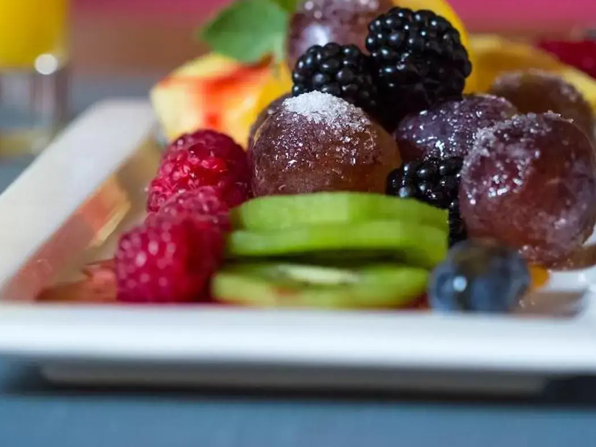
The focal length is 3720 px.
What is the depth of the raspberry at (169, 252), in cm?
70.9
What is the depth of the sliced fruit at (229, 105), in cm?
83.2
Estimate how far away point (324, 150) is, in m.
0.747
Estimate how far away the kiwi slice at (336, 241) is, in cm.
72.0
